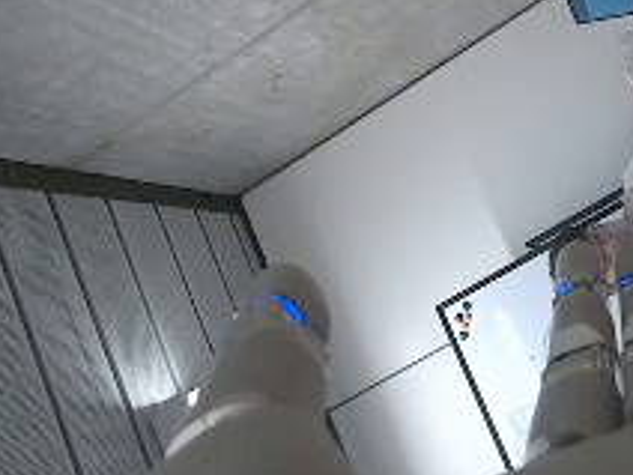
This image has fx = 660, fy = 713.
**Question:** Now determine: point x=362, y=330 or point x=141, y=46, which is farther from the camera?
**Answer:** Point x=362, y=330

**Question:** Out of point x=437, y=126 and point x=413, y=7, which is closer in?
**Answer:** Point x=413, y=7

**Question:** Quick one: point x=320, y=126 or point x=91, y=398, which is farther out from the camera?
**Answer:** Point x=320, y=126

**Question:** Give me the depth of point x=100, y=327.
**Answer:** 196 centimeters

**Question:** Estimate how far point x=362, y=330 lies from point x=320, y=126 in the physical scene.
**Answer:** 71 centimeters

